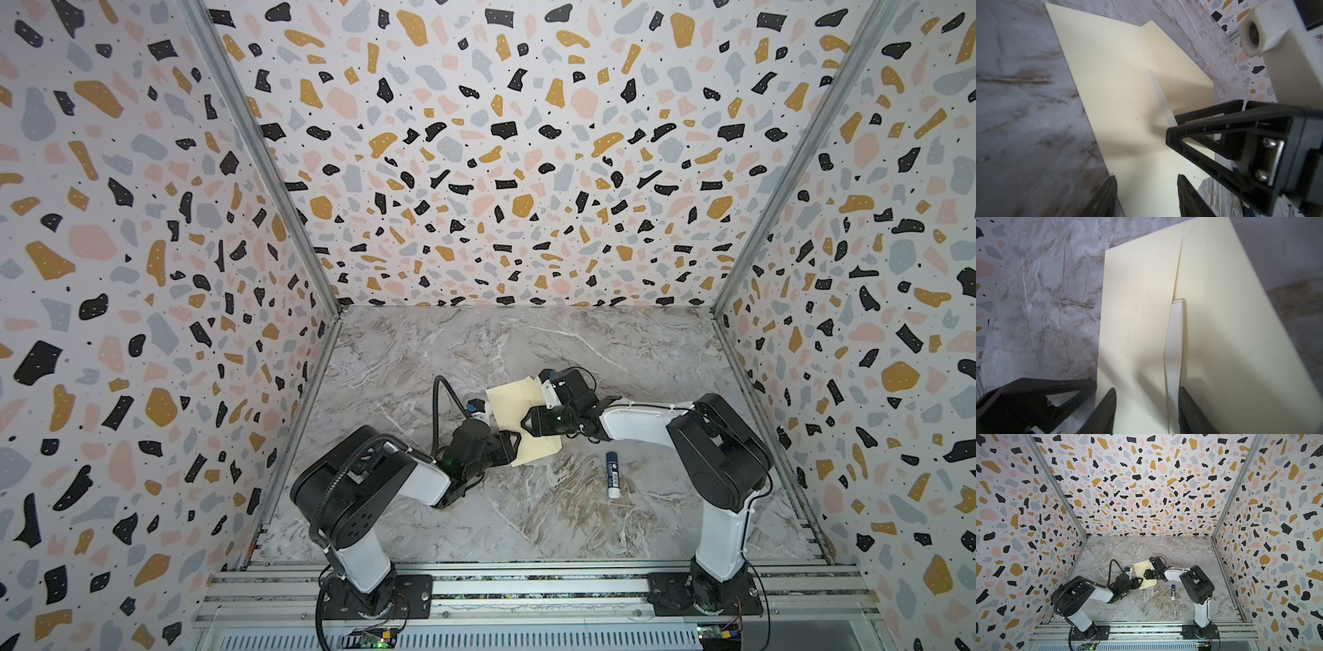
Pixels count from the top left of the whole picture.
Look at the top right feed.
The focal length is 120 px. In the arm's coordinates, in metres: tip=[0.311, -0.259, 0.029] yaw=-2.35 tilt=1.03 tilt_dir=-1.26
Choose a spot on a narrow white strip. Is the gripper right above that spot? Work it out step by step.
Narrow white strip: at (1160, 94)
Spot straight below the gripper: (1133, 182)
Offset right in the picture ~ 0.034 m
Offset up in the picture ~ 0.094 m
Picture right, in the arm's axes = (cos(yaw), sin(yaw)) = (cos(-2.35), sin(-2.35)) = (-0.703, -0.711)
Picture up, in the arm's axes = (-sin(yaw), cos(yaw)) = (0.711, -0.703)
Move = offset right * picture right + offset up * picture up = 0.034 * (-0.703, -0.711) + 0.094 * (0.711, -0.703) = (0.043, -0.090) m
New position = tip + move = (0.311, -0.259) + (0.043, -0.090) = (0.354, -0.349) m
Length of the move = sqrt(0.043**2 + (-0.090)**2) = 0.100 m
Lined up (within 0.02 m)? 0.100 >= 0.02, so no
